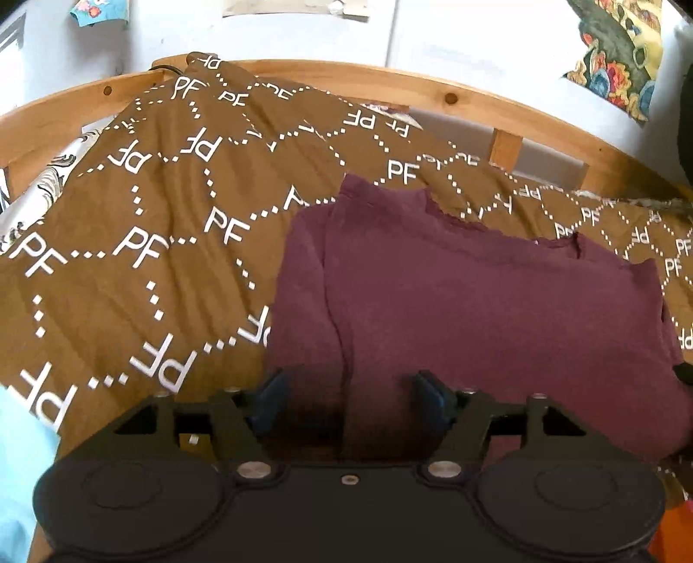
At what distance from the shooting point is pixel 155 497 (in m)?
0.04

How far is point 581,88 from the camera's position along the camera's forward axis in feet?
1.26

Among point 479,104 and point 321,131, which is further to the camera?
point 479,104

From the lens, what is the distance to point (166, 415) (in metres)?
0.08

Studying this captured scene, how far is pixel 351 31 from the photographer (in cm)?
39.4

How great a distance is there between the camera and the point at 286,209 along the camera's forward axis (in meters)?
0.24

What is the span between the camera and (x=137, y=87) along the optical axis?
0.32m

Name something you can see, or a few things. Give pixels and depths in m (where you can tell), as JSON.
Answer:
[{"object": "brown bedspread", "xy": [152, 216], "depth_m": 0.180}, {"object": "patterned sheet", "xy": [130, 238], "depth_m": 0.165}, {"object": "maroon shirt", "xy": [477, 312]}]

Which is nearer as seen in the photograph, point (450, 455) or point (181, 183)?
point (450, 455)

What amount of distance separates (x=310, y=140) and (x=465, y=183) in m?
0.18

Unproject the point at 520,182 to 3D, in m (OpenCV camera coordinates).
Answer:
(0.230, -0.159, 0.375)

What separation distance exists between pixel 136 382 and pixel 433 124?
49.2 cm

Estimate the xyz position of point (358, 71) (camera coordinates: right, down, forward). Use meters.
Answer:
(0.011, -0.334, 0.389)

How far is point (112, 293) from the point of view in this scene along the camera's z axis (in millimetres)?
144

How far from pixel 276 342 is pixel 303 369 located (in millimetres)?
26

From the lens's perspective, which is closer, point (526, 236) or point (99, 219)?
point (99, 219)

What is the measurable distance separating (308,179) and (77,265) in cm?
19.4

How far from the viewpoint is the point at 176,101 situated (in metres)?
0.22
